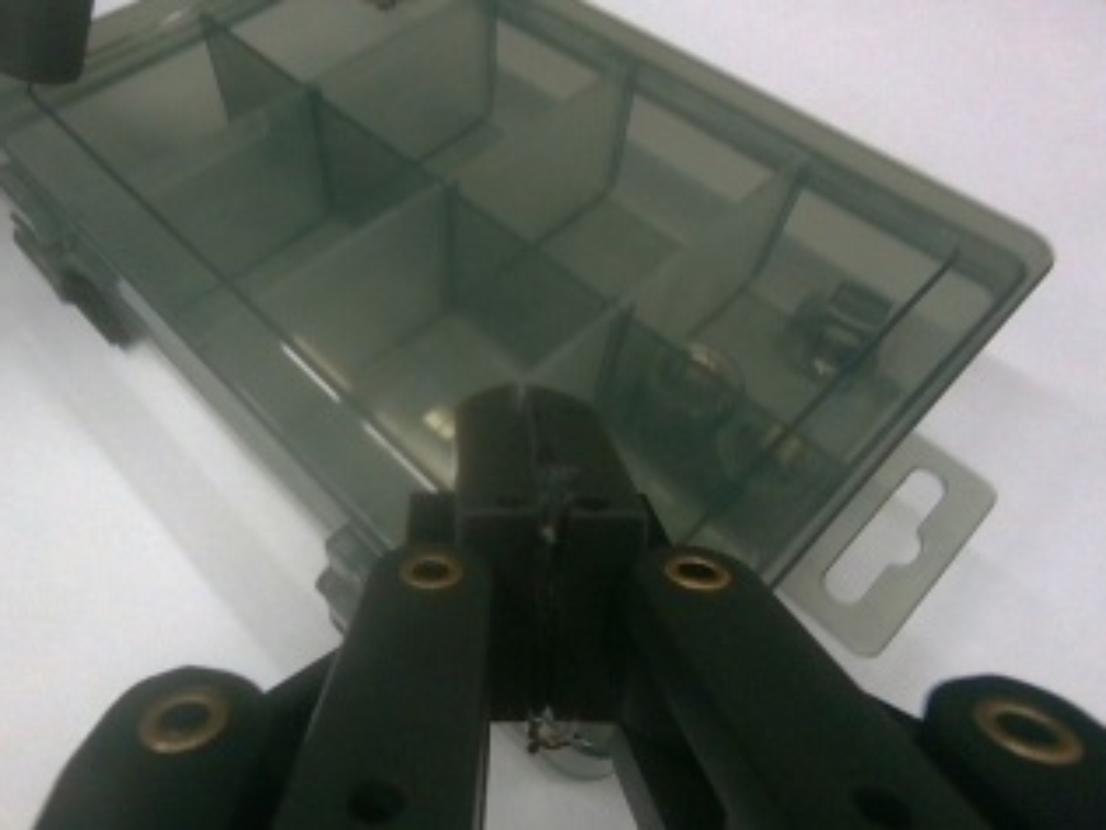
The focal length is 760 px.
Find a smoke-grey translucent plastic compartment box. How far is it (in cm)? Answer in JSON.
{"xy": [414, 201], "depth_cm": 15.8}
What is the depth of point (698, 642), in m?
0.061
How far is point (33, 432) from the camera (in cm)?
18.1
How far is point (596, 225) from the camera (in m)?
0.212
